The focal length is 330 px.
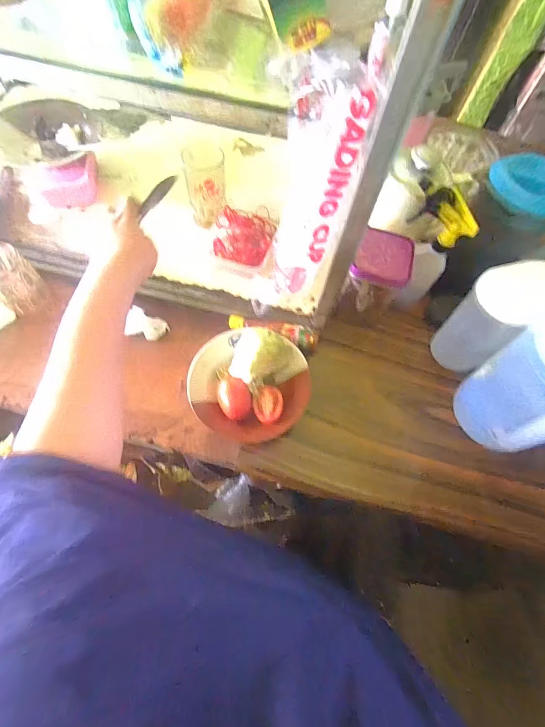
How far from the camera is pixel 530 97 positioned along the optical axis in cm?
124.4

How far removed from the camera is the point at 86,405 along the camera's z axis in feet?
1.01

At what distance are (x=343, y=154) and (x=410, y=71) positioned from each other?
0.14 metres

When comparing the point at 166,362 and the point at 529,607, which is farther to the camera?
the point at 529,607

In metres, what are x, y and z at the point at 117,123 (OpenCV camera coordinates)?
(-0.361, -0.559, 0.768)

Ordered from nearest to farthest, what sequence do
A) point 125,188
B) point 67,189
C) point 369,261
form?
point 369,261, point 67,189, point 125,188

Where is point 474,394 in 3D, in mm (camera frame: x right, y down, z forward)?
(316, 49, 514)

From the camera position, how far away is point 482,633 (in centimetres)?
96.5

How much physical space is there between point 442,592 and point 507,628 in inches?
6.80

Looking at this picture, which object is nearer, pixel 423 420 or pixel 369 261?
pixel 369 261

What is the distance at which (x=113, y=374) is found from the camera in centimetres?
33.8

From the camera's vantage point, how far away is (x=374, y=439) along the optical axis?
1.818 ft

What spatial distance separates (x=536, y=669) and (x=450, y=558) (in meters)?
0.29

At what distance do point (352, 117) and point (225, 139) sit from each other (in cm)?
55.6

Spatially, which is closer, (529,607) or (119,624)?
(119,624)

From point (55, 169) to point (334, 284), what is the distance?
22.84 inches

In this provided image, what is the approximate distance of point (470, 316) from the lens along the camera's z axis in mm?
499

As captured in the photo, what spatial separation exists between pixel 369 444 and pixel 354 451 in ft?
0.10

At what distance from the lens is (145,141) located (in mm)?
743

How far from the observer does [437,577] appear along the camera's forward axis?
3.509 feet

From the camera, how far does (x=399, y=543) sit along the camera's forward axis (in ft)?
3.69

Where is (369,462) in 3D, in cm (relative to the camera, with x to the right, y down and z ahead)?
(15.4, 15.7, 52.4)

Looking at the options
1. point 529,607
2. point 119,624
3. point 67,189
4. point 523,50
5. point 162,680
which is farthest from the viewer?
point 523,50
